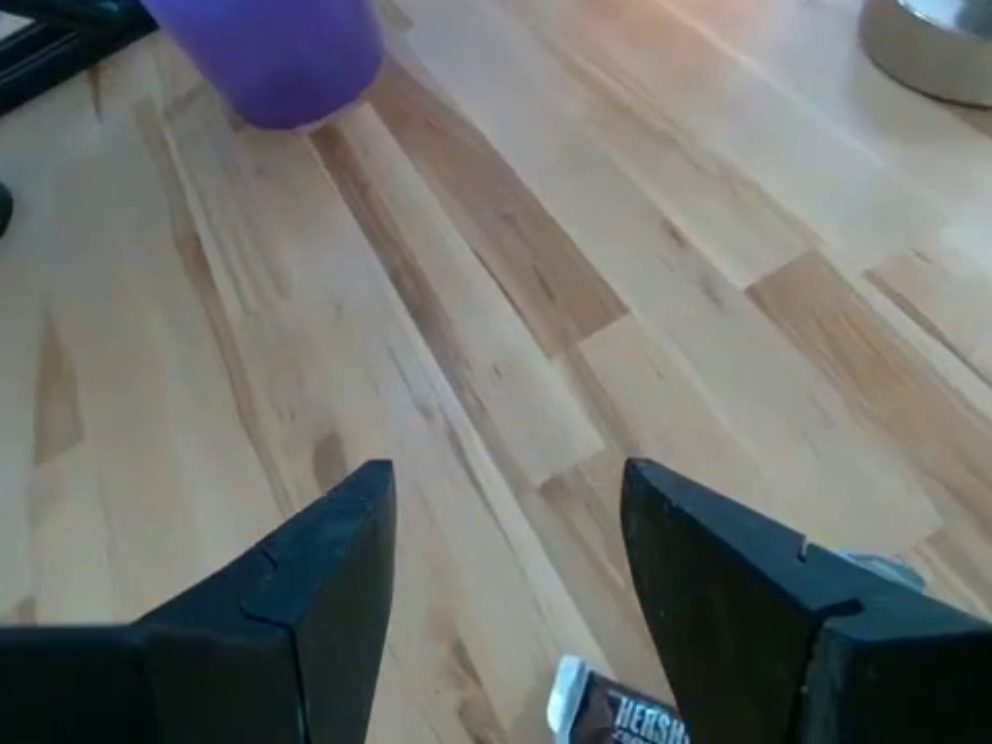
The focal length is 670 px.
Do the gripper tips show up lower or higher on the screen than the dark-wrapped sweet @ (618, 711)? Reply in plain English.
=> In the photo, the gripper tips appear higher than the dark-wrapped sweet @ (618, 711).
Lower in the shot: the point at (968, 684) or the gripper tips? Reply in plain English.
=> In the shot, the point at (968, 684) appears lower than the gripper tips.
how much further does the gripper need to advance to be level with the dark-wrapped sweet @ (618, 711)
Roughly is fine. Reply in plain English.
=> The fingertips would draw level with the dark-wrapped sweet @ (618, 711) after a forward move of 7cm.
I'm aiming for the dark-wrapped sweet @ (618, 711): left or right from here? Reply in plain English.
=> To center on the dark-wrapped sweet @ (618, 711), the arm must translate right.
